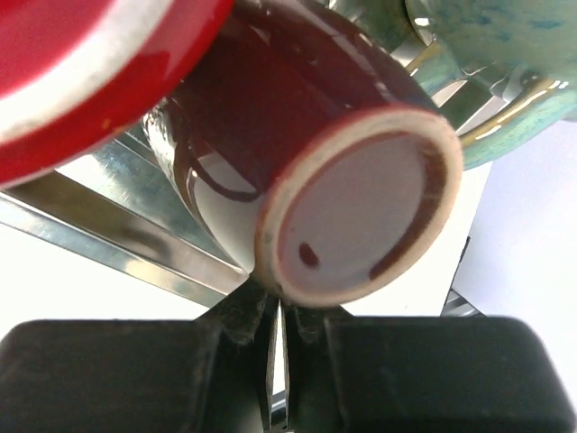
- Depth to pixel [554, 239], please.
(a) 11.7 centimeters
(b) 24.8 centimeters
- b
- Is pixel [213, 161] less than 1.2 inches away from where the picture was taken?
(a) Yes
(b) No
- b
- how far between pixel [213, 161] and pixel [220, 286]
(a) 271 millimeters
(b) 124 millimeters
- b
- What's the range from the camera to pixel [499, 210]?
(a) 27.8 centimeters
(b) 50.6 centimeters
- a
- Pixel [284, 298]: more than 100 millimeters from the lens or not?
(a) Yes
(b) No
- b
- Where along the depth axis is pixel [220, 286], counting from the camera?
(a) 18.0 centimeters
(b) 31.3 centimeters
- a
